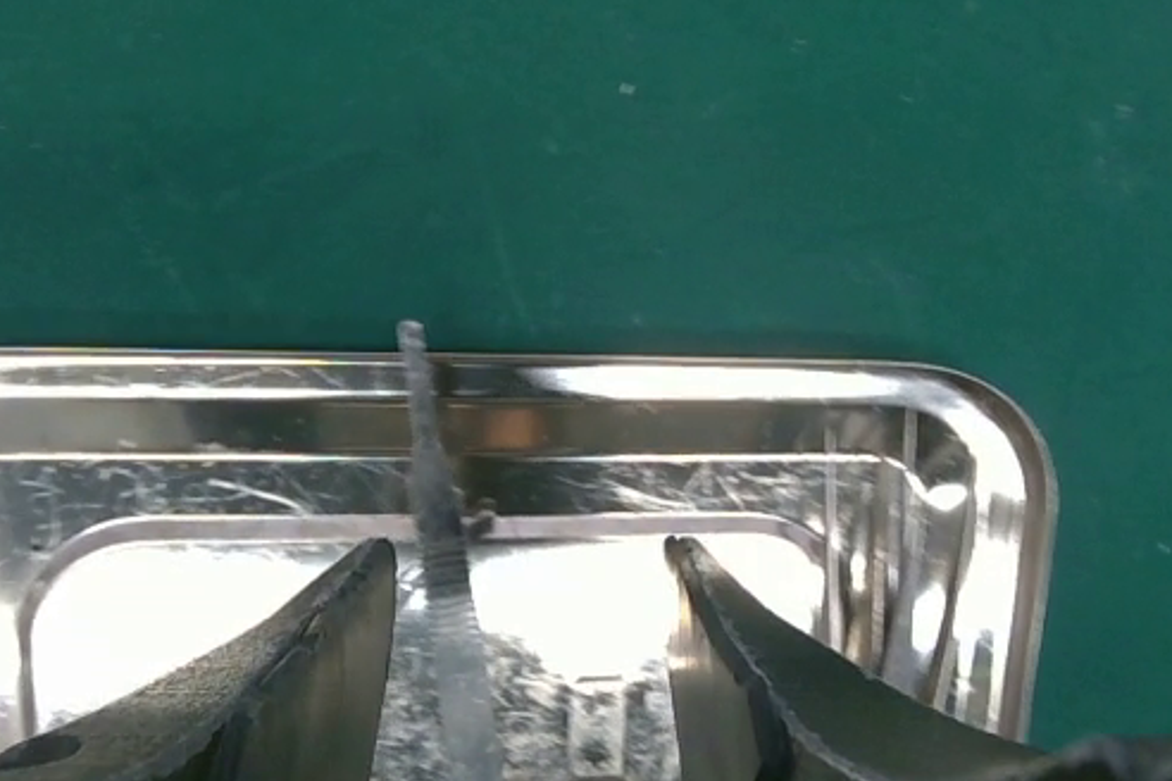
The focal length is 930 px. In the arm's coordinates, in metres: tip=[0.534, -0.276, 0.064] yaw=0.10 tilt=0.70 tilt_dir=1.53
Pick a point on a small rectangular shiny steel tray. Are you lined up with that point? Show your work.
Small rectangular shiny steel tray: at (39, 527)
Going straight down, the gripper lands at: (516, 486)
Offset right in the picture ≈ -0.093 m
Offset up in the picture ≈ -0.006 m
Picture right, in the arm's axes = (cos(yaw), sin(yaw)) = (cos(0.10), sin(0.10)) = (0.995, 0.100)
Picture up, in the arm's axes = (-sin(yaw), cos(yaw)) = (-0.100, 0.995)
Move = offset right × picture right + offset up × picture up = -0.093 × (0.995, 0.100) + (-0.006) × (-0.100, 0.995) = (-0.092, -0.015) m
New position = tip + move = (0.534, -0.276) + (-0.092, -0.015) = (0.442, -0.291) m
Length of the move = √((-0.092)² + (-0.015)²) = 0.093 m
Lined up (within 0.02 m)? 0.093 ≥ 0.02, so no
